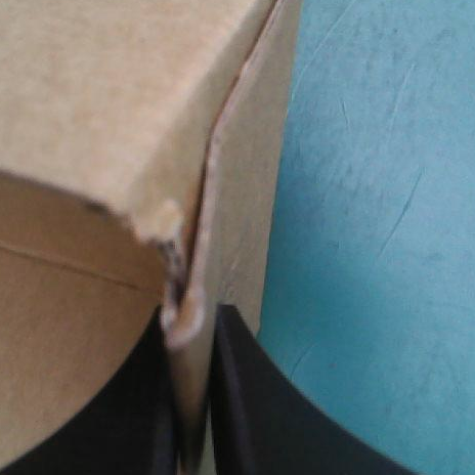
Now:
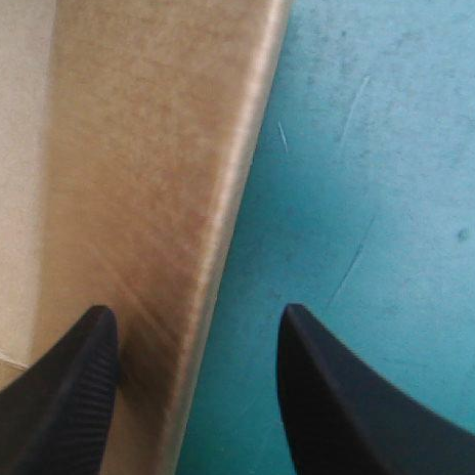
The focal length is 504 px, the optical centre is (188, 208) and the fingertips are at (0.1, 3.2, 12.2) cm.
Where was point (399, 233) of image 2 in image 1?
[441, 189]
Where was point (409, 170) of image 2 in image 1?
[448, 137]
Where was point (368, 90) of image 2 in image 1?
[414, 74]
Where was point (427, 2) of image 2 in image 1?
[459, 7]
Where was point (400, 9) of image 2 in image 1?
[439, 12]
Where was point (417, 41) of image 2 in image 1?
[452, 36]
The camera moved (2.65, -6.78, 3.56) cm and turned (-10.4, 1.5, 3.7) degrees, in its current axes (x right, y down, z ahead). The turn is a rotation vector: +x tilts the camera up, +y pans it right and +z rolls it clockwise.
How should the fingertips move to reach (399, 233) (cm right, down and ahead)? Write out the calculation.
In image 1: (441, 189)
Lens distortion: small
Without the rotation = (441, 189) rotated by (10.4, -1.5, -3.7) degrees = (426, 80)
Parallax in y = 80 - 233 = -153 px
Pixels from centre = 80 - 208 = -128 px
Depth = (focal length * move down - pixels from centre * move ahead) / parallax = (504 * (-6.78) - (-128) * 3.56) / (-153) = (-3417.12 - (-455.68)) / (-153) = -2961.44 / (-153) = 19.4 cm
Right of the camera = (x - centre x) * depth / focal length = (399 - 188) * 19.4 / 504 = 8.1 cm
Down from the camera = (y - centre y) * depth / focal length = (233 - 208) * 19.4 / 504 = 1.0 cm
Offset = (right, down, depth) - fingertips = (8.1, 1.0, 19.4) - (0.1, 3.2, 12.2) = (8.0, -2.2, 7.2) cm
Would closing now pinch that exact spot? no
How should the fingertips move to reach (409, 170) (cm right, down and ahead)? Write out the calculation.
In image 1: (448, 137)
Lens distortion: small
Without the rotation = (448, 137) rotated by (10.4, -1.5, -3.7) degrees = (435, 25)
Parallax in y = 25 - 170 = -145 px
Pixels from centre = 25 - 208 = -183 px
Depth = (focal length * move down - pixels from centre * move ahead) / parallax = (504 * (-6.78) - (-183) * 3.56) / (-145) = (-3417.12 - (-651.48)) / (-145) = -2765.64 / (-145) = 19.1 cm
Right of the camera = (x - centre x) * depth / focal length = (409 - 188) * 19.1 / 504 = 8.4 cm
Down from the camera = (y - centre y) * depth / focal length = (170 - 208) * 19.1 / 504 = -1.4 cm
Offset = (right, down, depth) - fingertips = (8.4, -1.4, 19.1) - (0.1, 3.2, 12.2) = (8.3, -4.6, 6.9) cm
Would closing now pinch that exact spot? no
